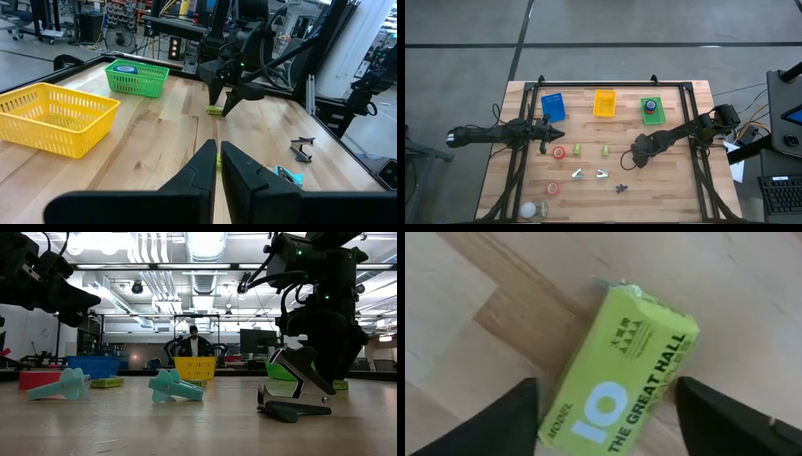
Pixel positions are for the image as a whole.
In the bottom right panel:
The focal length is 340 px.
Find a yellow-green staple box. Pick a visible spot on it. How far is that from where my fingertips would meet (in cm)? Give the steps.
Where the fingertips would meet: at (616, 397), depth ≈ 10.9 cm
Yellow-green staple box: at (622, 378), depth ≈ 9.2 cm
Ahead = object depth - fingertip depth = 9.2 - 10.9 = -1.7 cm
Right of the fingertips ≈ 0.0 cm
Down from the fingertips ≈ -0.8 cm
Straight-line distance = sqrt(ahead^2 + right^2 + down^2) = sqrt((-1.7)^2 + 0.0^2 + (-0.8)^2) = 1.9 cm
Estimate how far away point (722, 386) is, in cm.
11.0
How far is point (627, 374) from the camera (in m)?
0.091
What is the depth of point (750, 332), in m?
0.106
